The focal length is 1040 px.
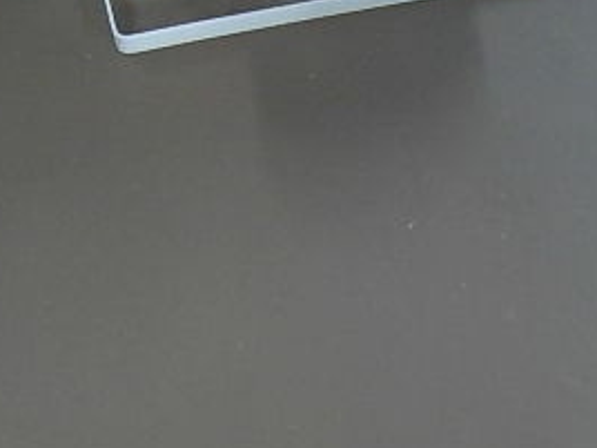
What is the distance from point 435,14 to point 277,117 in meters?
0.088

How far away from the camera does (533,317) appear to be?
43.6cm

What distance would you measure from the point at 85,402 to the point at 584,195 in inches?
9.08

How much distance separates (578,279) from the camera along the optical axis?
44.3 centimetres

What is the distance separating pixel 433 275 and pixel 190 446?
4.88 inches

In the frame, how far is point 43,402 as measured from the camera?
41.1cm

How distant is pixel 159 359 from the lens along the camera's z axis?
1.377 feet

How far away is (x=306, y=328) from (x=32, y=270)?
113 millimetres

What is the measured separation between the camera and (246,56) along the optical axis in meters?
0.461

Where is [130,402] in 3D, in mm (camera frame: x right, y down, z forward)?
(-67, 71, 414)

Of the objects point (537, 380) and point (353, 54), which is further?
point (353, 54)

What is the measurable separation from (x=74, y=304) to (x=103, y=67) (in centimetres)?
10.3

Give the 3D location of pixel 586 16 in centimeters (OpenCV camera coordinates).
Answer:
(13.3, -9.5, 48.0)

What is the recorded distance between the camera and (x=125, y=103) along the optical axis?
1.476 ft

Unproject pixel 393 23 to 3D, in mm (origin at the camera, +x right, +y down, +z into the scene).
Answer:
(43, -89, 471)

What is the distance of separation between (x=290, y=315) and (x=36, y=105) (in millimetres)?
138

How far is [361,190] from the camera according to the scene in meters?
0.447

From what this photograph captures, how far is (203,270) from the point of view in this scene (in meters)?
0.432

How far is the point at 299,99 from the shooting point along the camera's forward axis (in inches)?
17.99

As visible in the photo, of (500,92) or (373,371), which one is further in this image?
(500,92)
